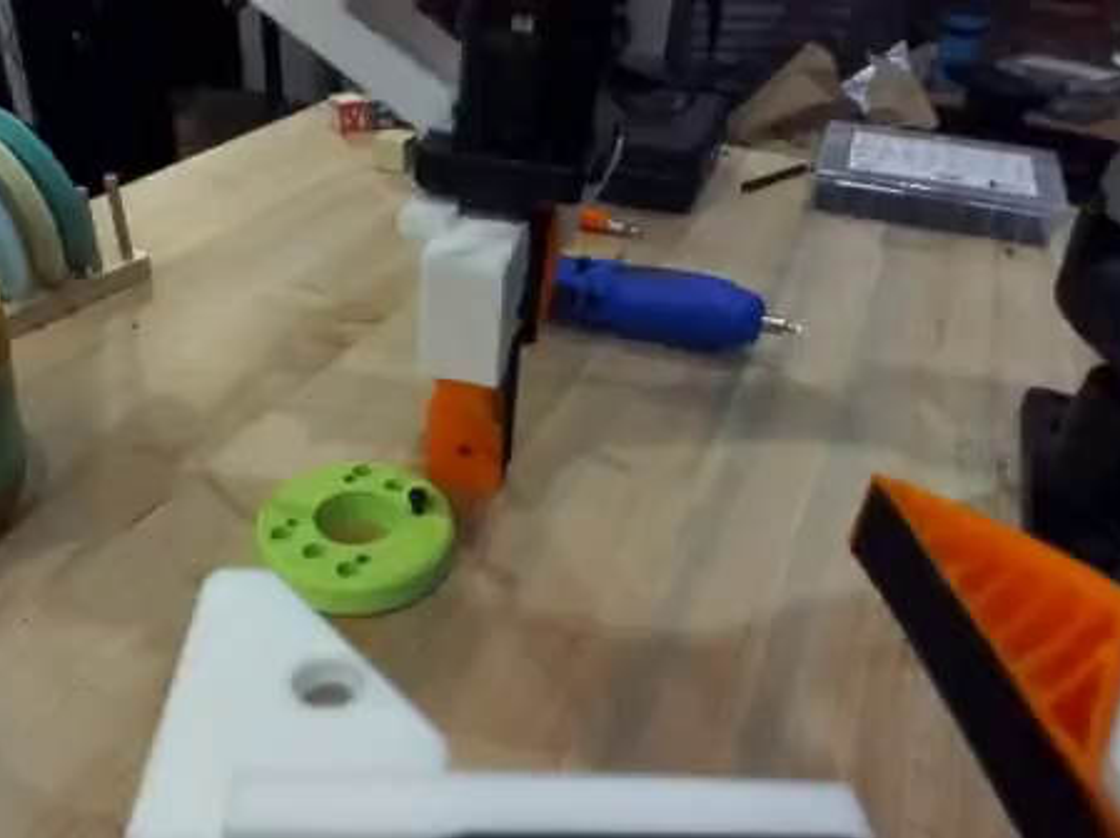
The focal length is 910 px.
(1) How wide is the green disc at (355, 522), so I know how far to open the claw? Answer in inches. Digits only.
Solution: 3
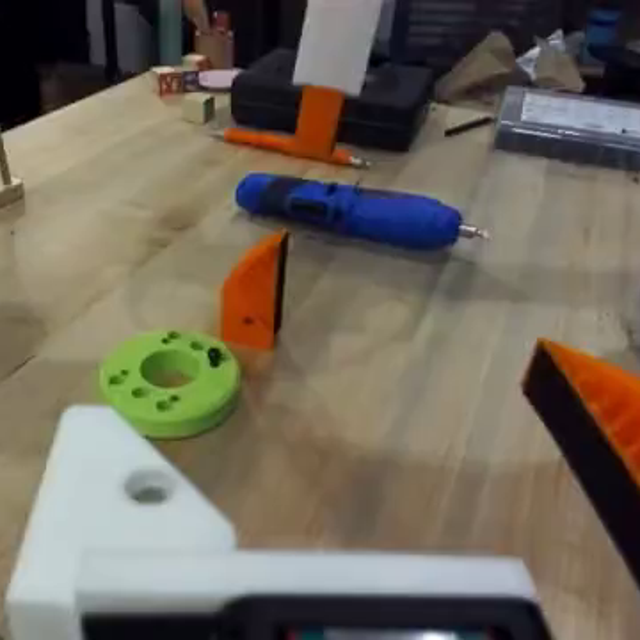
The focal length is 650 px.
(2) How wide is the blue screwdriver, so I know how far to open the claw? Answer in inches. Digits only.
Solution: 2
